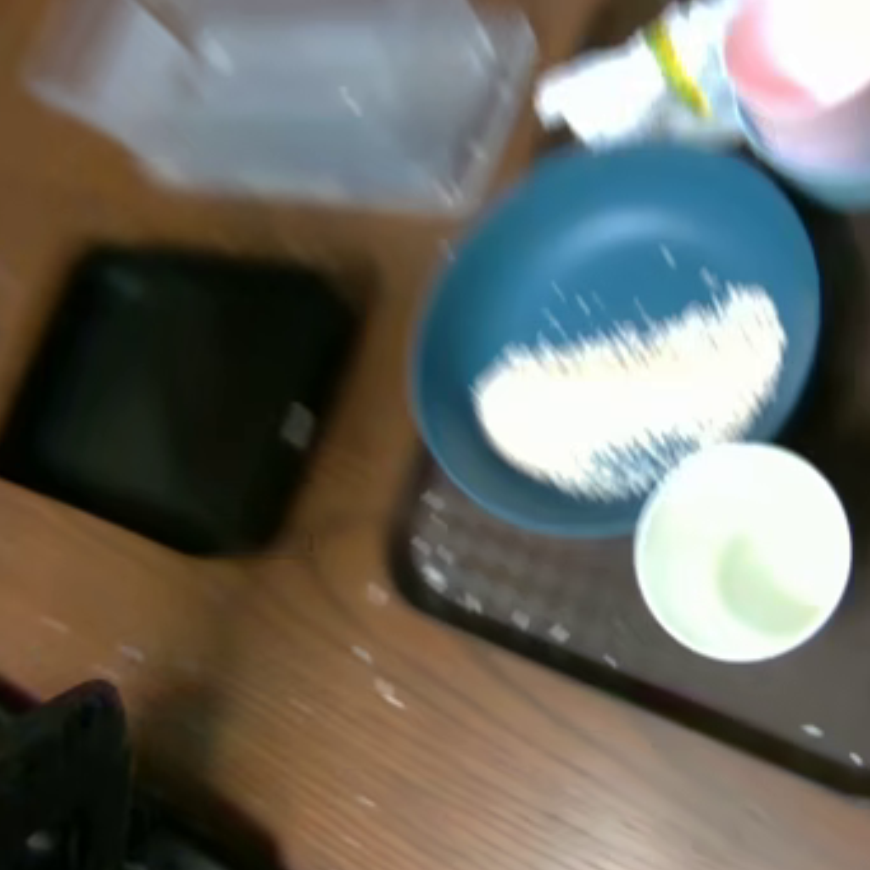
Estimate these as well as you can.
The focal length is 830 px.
how far forward must the claw go to be level with the black tray at (830, 708)
19.7 cm
The black tray at (830, 708) on the left side of the tool? Yes or no?
no
